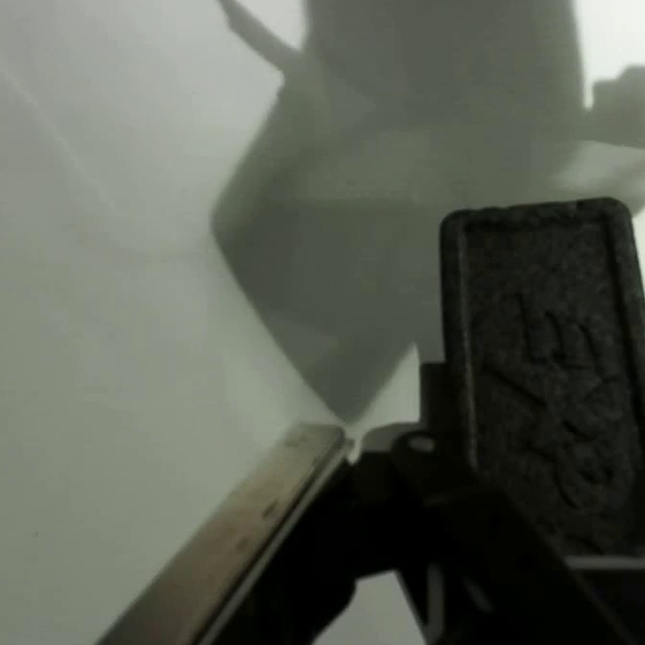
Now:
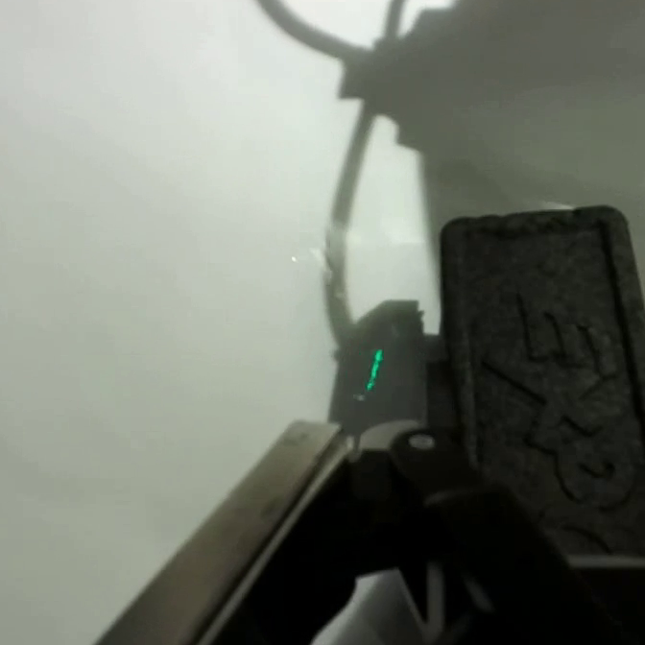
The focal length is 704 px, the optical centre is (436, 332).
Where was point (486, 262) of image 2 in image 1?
moved
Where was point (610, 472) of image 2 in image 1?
moved
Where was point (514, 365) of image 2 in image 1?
moved
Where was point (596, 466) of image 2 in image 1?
moved
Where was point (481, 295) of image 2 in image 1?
moved
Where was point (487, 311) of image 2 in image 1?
moved
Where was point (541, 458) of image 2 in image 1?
moved
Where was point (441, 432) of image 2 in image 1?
on the gripper
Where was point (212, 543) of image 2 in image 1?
on the gripper
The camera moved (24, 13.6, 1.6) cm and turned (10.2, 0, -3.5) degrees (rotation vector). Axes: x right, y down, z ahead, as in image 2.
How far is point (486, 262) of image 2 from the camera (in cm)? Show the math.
Match in image 1: it moved, so can't triangulate
Estimated depth ≈ 17.2 cm
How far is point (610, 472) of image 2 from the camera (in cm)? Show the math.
Match in image 1: it moved, so can't triangulate
Estimated depth ≈ 15.1 cm
